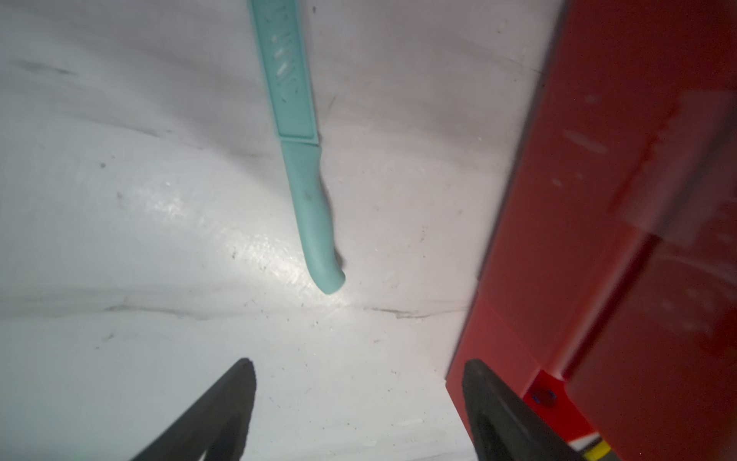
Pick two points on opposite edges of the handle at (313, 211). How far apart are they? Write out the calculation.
Physical span ≈ 8.4 cm
Edges: (300, 142), (330, 293)
Apparent span = √((330 − 300)² + (293 − 142)²) = 154 px
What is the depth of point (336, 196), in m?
0.14
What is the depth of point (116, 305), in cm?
13.9
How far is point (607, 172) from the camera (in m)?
0.11
